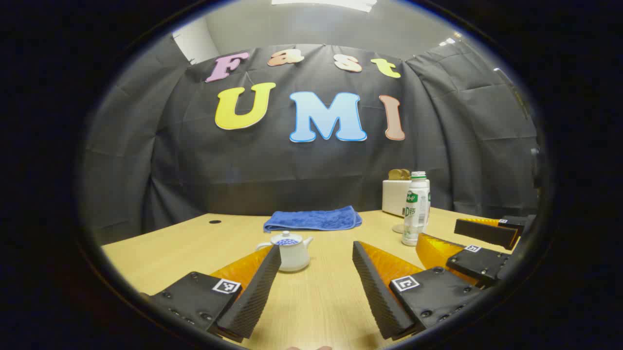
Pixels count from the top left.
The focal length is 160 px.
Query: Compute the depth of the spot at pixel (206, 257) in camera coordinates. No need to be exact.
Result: 11 in
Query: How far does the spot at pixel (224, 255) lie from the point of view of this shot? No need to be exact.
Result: 12 in
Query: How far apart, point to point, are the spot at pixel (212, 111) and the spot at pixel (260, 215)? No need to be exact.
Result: 29 in
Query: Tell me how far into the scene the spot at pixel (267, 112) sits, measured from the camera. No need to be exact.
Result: 28 in
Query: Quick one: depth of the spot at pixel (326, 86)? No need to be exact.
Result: 29 in
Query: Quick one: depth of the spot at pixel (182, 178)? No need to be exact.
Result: 26 in
